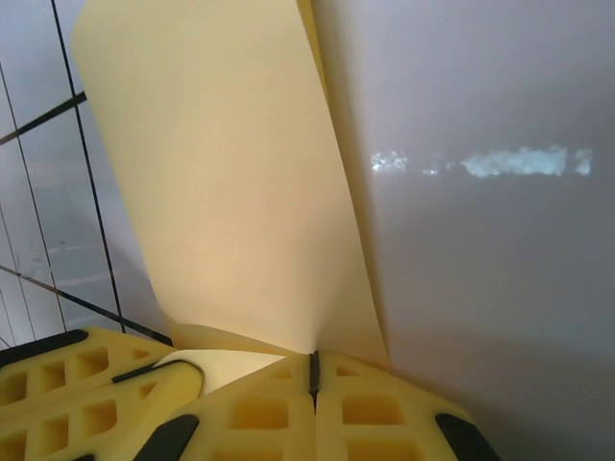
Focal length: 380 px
Compare the depth of the point at (165, 197) and the point at (432, 287). Which is farther? Tell me briefly.

That would be the point at (165, 197).

Estimate how far from the lens the point at (267, 83) is. (in mm) No need to be exact. Tell me briefly.

Estimated at 84 mm.

Tell me whether the point at (450, 376) is closer to the camera than the point at (184, 278). Reply YES or NO.

YES

what's the real distance the point at (184, 278) to the point at (165, 197)
(in mm) No need to be exact. Tell me briefly.

28 mm

